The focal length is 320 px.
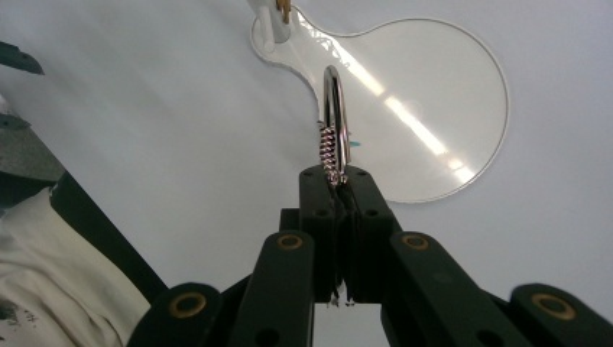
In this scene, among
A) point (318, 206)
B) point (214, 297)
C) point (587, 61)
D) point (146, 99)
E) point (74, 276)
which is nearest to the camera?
point (214, 297)

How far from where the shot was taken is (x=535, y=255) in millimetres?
293

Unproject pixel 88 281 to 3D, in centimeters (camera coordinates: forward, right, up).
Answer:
(42.0, -29.2, -14.6)

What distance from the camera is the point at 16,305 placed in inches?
15.59

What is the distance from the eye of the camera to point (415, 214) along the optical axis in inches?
12.00

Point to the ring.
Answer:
(334, 109)

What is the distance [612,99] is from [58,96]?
550mm

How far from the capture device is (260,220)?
0.33 meters

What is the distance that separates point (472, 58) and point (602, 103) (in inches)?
4.73

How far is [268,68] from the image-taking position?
1.032 feet

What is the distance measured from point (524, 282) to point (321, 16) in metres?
0.32

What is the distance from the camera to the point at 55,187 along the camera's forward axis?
46.3cm

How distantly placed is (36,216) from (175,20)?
34.9cm

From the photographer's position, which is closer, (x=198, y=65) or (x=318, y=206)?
(x=318, y=206)

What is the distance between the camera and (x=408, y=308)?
0.06 m

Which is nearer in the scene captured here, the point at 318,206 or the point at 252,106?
the point at 318,206

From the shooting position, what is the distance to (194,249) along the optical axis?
0.34 metres

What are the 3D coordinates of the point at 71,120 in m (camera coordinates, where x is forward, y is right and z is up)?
(0.348, -0.262, 0.059)
